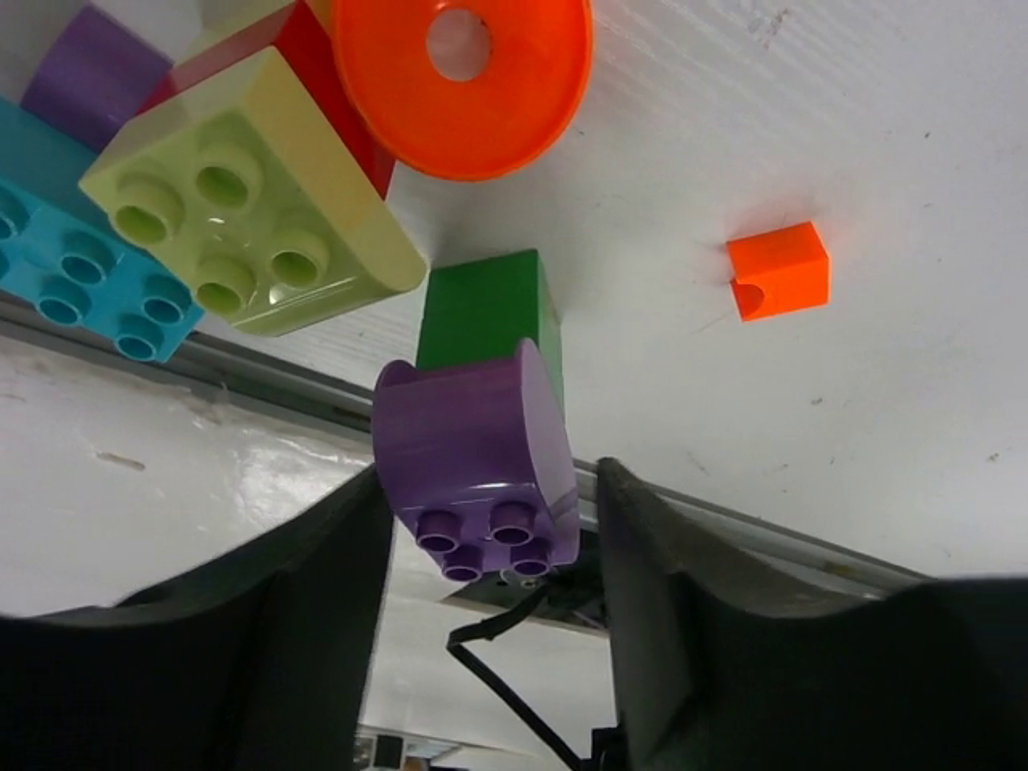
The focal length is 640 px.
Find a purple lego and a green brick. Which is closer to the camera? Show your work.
Purple lego: at (473, 450), depth: about 12.5 cm
Green brick: at (490, 304), depth: about 16.4 cm
Compare the depths: 12.5 < 16.4
Closer: purple lego
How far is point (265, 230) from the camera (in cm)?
10.0
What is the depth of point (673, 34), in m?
0.129
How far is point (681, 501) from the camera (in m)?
0.284
